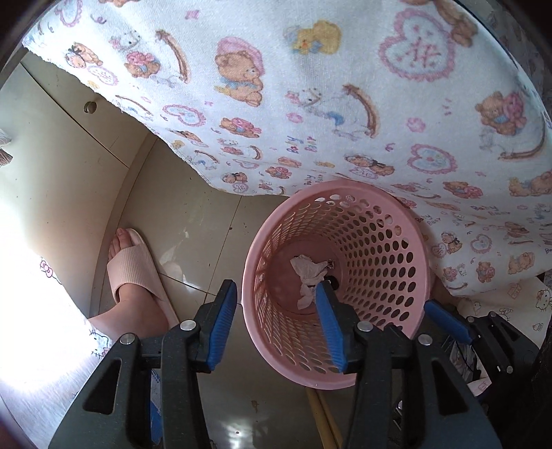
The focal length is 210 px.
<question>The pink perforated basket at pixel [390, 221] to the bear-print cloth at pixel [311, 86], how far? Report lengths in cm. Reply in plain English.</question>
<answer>Straight-line distance, the pink perforated basket at pixel [390, 221] to the bear-print cloth at pixel [311, 86]: 24.0 centimetres.</answer>
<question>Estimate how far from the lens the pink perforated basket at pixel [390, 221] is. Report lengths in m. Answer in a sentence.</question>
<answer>From the lens, the pink perforated basket at pixel [390, 221] is about 0.261 metres away.</answer>
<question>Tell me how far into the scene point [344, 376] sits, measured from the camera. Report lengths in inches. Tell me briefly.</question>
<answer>Point [344, 376] is at a depth of 8.0 inches.</answer>
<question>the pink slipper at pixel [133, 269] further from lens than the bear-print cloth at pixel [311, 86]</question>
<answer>Yes.</answer>
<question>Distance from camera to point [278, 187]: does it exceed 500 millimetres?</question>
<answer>No.</answer>
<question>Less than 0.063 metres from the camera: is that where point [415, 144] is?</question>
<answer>No.</answer>
